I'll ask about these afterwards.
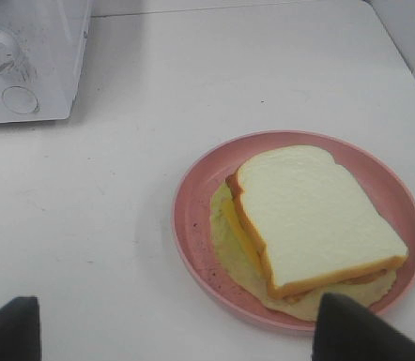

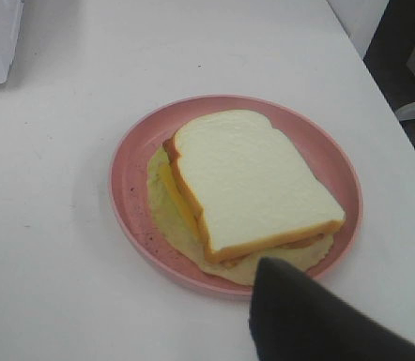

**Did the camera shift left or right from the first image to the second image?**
right

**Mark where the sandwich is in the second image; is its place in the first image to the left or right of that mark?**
right

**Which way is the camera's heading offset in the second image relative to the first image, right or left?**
right

